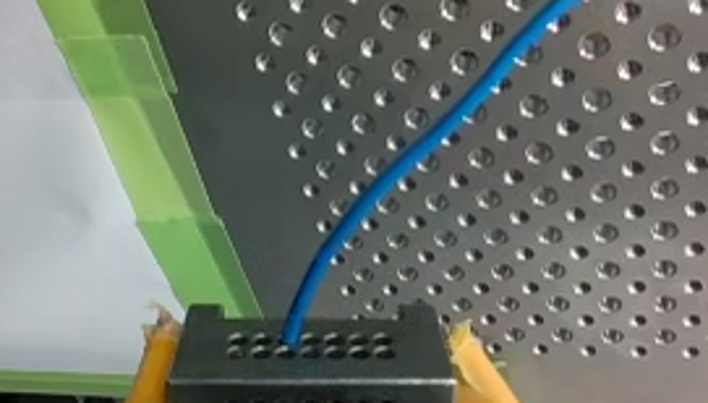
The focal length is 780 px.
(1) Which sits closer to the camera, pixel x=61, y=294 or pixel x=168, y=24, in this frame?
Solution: Pixel x=168, y=24 is nearer the lens.
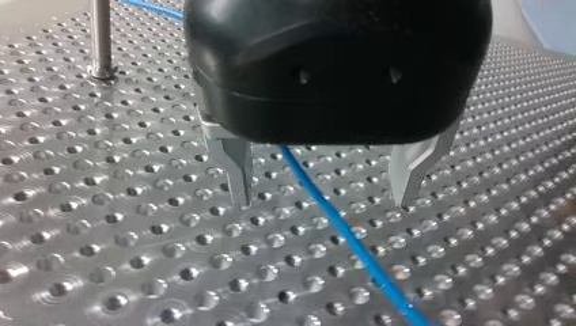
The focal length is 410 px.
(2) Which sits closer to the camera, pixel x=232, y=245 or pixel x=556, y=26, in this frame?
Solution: Pixel x=232, y=245 is nearer the lens.
